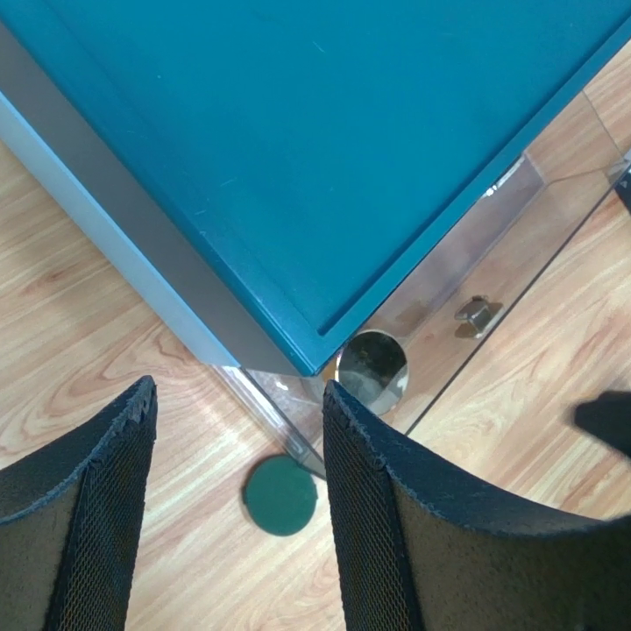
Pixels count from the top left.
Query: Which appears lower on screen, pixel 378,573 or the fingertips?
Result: Pixel 378,573.
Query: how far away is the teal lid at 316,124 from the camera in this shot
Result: 23.1 cm.
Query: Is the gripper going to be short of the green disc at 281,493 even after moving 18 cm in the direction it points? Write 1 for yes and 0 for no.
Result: 0
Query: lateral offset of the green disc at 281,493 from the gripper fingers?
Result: Right 2.8 cm.
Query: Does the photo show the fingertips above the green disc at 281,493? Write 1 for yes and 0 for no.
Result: 1.
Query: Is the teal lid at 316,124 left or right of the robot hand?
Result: Right.
